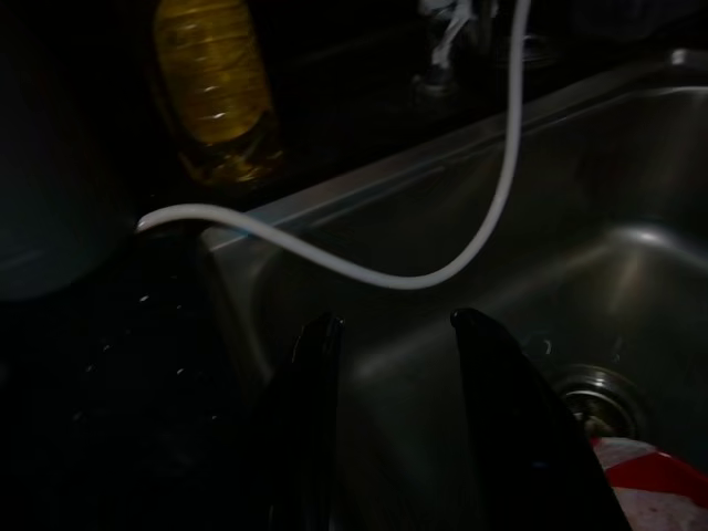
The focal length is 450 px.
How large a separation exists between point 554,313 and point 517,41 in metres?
0.282

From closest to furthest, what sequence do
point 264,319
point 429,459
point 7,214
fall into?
1. point 7,214
2. point 264,319
3. point 429,459

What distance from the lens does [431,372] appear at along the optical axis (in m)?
0.457

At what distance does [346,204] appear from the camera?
0.375 metres

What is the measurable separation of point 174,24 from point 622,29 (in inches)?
16.93

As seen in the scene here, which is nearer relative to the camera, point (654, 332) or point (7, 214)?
point (7, 214)

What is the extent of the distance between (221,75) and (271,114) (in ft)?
0.155

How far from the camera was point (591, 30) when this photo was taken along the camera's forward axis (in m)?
0.474

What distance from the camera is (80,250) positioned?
0.280m

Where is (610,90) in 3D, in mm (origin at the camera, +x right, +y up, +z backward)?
(253, 174, -452)

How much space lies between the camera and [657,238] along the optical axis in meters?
0.527

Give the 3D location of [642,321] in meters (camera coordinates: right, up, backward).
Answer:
(0.302, -0.062, -0.480)

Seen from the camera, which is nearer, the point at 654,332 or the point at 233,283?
the point at 233,283

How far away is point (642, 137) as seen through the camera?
0.477 metres

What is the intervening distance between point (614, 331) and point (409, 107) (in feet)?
1.036

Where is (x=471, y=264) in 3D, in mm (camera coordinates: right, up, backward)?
(119, -2, -476)

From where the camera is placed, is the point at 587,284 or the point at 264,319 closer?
the point at 264,319

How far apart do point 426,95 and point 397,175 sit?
93 mm

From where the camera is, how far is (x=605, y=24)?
464mm

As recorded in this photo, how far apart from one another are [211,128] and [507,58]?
0.956 feet

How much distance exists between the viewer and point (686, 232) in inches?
20.04

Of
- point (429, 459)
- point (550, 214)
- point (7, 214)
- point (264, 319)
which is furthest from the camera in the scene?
point (550, 214)

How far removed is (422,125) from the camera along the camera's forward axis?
395 mm
